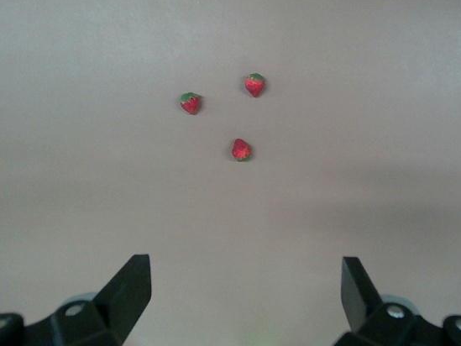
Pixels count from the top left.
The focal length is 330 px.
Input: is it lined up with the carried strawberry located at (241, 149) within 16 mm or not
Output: no
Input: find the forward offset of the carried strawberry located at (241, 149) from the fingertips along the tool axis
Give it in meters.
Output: Still 0.396 m.
